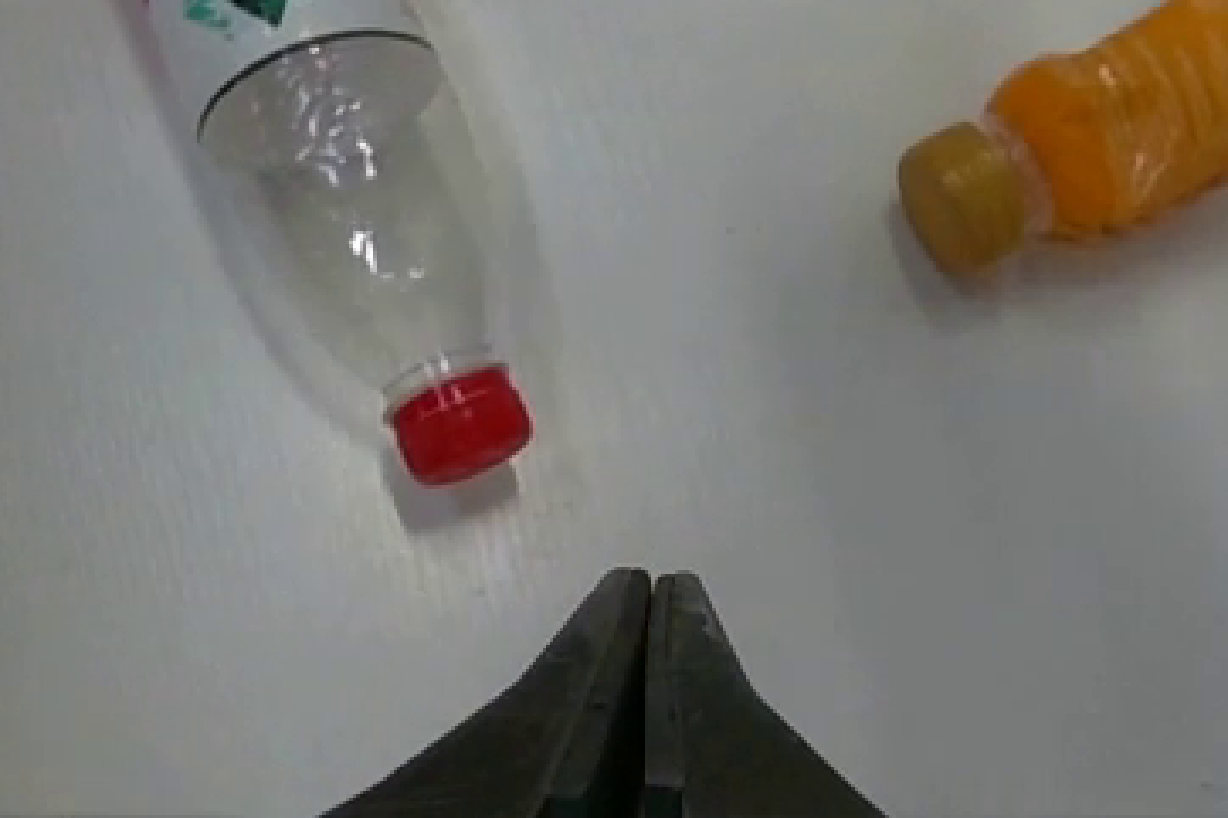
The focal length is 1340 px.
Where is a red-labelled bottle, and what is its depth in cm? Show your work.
Position in the image: (283, 69)
Endpoints: (177, 111), (410, 7)
Span in the image = √((410 − 177)² + (111 − 7)²) = 255 px
Actual span ≈ 6.2 cm
Depth = focal length × actual span ÷ span in the image = 1340 × 6.2 ÷ 255 = 32.6 cm
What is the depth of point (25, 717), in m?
0.316
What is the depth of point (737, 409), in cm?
37.4
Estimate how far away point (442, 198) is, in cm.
34.2
